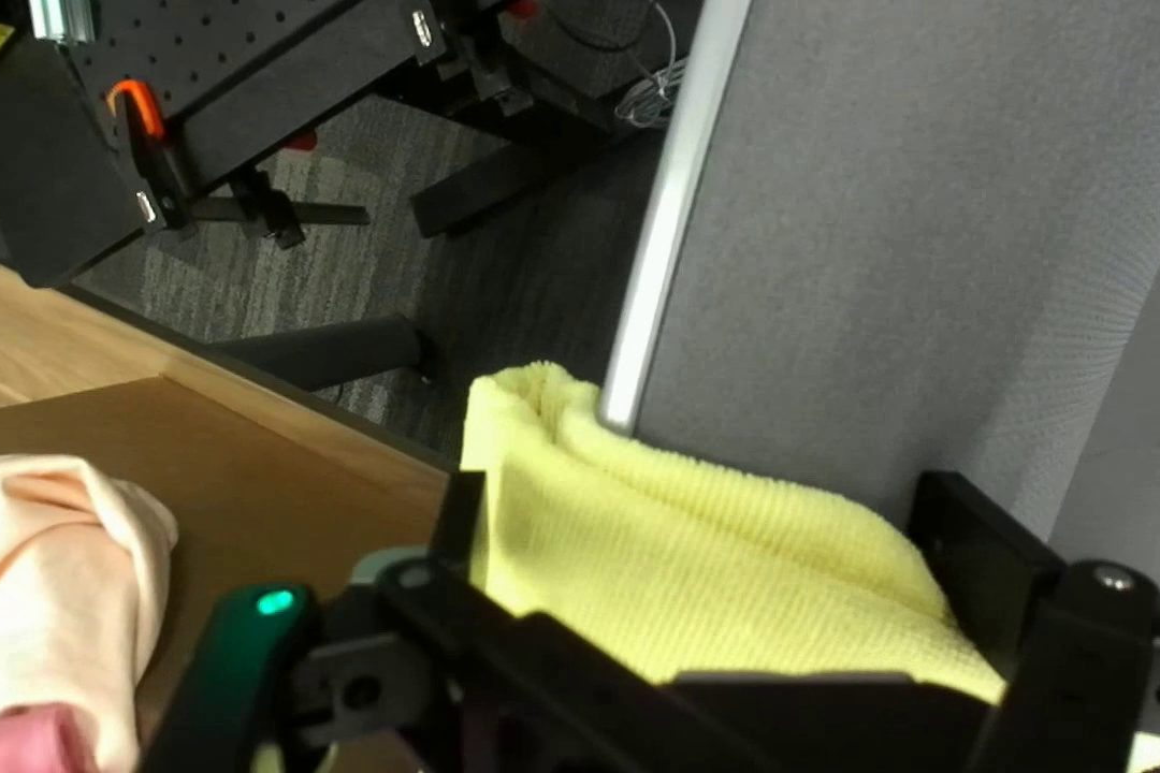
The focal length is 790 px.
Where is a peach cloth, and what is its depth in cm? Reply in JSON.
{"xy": [17, 545], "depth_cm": 34.9}
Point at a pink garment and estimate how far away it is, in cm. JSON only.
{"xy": [27, 742], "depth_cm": 31.2}
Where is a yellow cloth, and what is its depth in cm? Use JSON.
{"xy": [709, 567], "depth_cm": 13.8}
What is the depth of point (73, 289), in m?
0.68
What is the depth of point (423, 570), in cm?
11.6
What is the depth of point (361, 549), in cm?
50.4
